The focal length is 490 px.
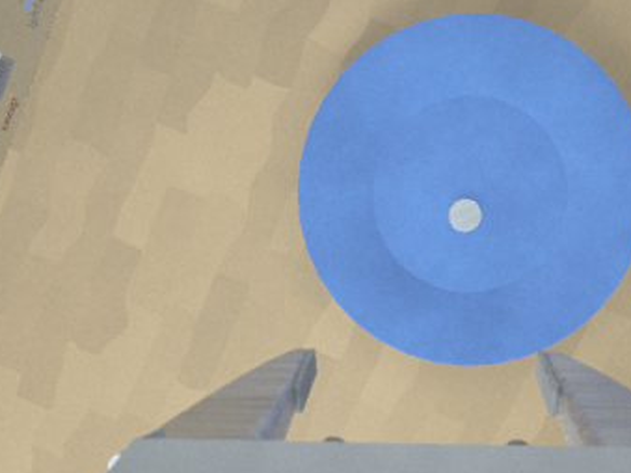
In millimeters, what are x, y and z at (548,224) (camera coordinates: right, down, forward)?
(171, -9, 333)

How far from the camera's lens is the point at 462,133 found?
1.113 ft

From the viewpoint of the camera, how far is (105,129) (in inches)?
15.39

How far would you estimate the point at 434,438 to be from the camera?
365 millimetres

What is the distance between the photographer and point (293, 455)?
84mm

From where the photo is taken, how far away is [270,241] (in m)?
0.376

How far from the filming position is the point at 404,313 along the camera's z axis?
350mm

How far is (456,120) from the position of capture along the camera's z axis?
33.9 centimetres

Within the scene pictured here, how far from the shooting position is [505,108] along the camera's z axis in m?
0.332
